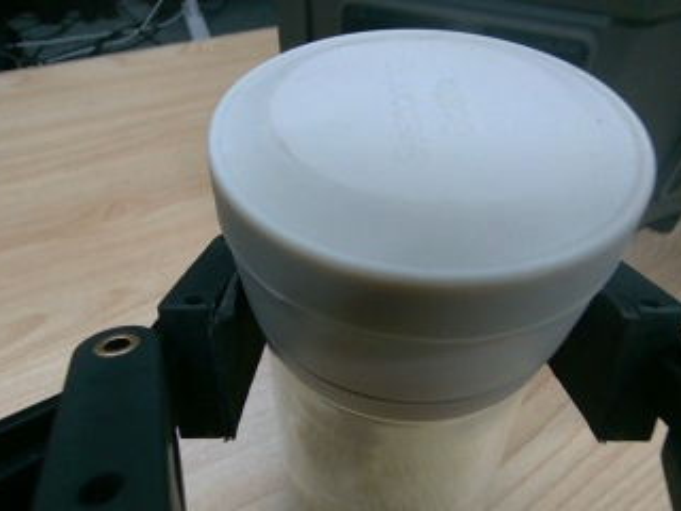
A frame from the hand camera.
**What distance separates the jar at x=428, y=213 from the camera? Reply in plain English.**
Around 5.9cm.

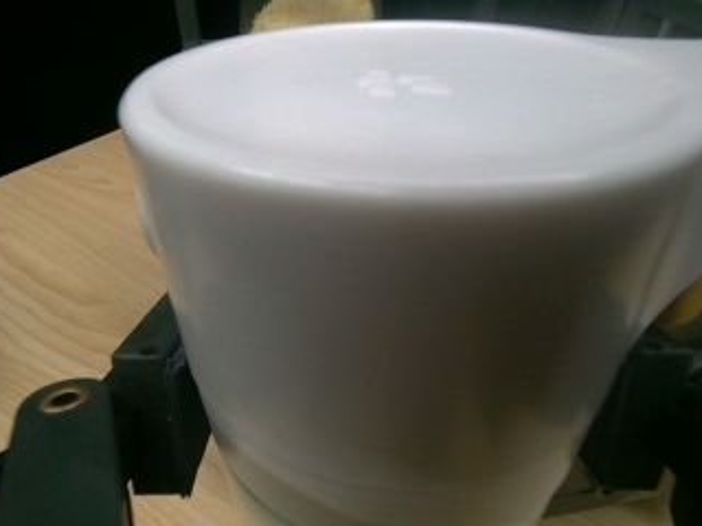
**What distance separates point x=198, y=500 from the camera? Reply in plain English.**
Around 19.1cm.

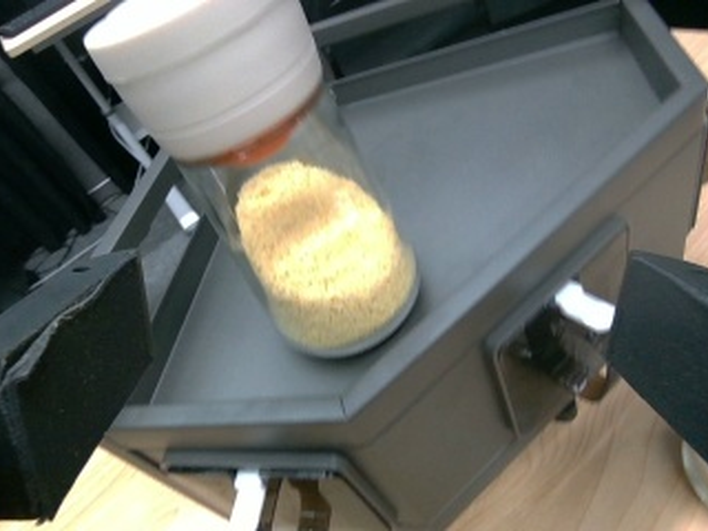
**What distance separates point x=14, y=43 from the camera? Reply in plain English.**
Around 138.2cm.

